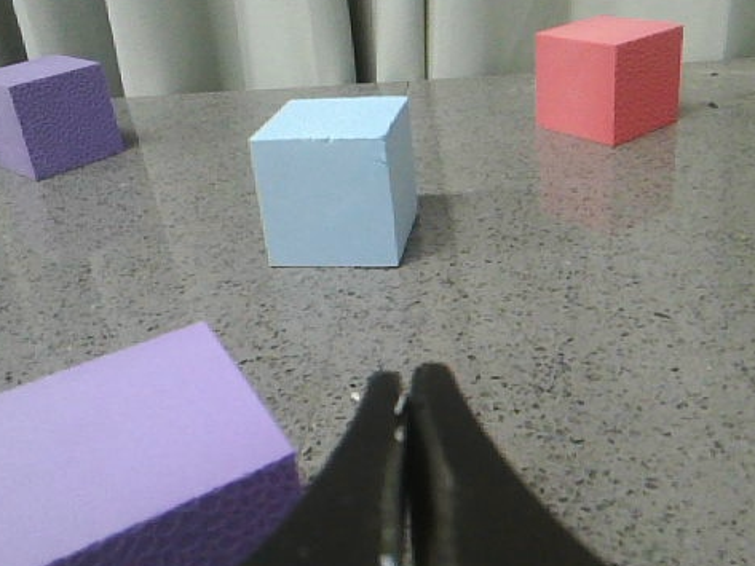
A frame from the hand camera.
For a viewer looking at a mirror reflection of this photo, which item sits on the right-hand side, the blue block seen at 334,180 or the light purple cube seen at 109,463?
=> the light purple cube
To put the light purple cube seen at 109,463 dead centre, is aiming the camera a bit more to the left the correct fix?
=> yes
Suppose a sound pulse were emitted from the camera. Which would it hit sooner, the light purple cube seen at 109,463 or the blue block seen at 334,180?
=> the light purple cube
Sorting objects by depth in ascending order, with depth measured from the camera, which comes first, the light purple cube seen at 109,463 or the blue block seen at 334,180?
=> the light purple cube
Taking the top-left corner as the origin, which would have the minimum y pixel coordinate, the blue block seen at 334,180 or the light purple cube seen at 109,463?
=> the blue block
